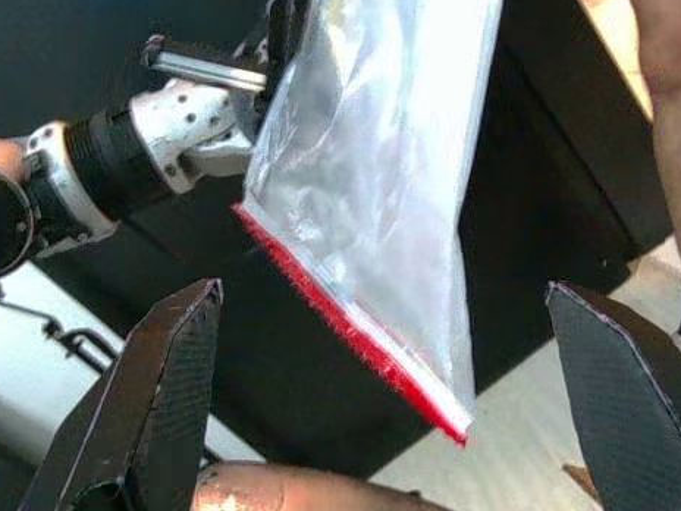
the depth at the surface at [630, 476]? 8.4 centimetres
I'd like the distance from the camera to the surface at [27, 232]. 29.3 centimetres
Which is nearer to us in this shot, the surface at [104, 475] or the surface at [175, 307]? The surface at [104, 475]
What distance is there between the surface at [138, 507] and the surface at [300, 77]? 14.4 centimetres
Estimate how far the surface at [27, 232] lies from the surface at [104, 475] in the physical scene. 26.3 centimetres
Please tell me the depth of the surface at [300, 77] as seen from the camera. 18.6 centimetres
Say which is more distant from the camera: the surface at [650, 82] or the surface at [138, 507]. The surface at [650, 82]
